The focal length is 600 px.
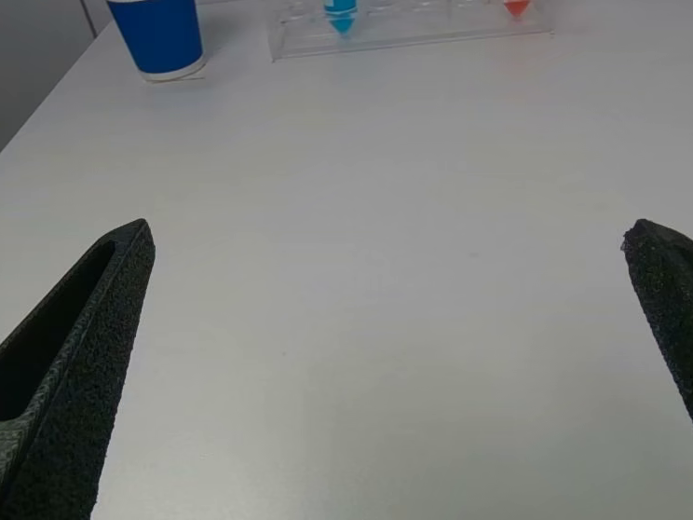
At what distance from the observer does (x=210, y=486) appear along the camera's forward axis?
0.761 feet

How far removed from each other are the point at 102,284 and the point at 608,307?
238 millimetres

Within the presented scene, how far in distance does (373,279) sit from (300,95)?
8.49 inches

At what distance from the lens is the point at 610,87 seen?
0.42 m

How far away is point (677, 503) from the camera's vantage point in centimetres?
20.8

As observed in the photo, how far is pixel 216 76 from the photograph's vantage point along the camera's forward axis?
0.51m

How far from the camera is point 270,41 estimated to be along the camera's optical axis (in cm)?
51.6

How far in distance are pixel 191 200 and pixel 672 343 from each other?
0.32 m

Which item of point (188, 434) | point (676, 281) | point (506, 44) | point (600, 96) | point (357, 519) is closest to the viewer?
point (676, 281)

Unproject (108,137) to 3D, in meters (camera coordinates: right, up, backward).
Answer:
(-0.180, 0.093, -0.452)

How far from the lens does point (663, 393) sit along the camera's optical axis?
0.784 ft

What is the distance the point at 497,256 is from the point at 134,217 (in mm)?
218

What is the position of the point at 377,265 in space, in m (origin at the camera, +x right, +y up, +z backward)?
(0.016, -0.003, -0.312)

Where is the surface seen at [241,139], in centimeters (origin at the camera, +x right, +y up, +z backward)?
(-7.4, 8.6, -42.5)

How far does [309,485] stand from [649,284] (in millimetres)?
159

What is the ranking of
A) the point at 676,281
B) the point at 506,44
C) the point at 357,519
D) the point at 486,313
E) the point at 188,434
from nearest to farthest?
the point at 676,281 < the point at 357,519 < the point at 188,434 < the point at 486,313 < the point at 506,44

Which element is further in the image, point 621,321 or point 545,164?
point 545,164

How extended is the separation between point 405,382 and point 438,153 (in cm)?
17.5

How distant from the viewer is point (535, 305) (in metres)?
0.28

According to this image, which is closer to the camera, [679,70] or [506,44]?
[679,70]

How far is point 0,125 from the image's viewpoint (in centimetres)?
78.5

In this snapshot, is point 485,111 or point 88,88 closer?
point 485,111

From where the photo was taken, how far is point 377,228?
0.33 meters
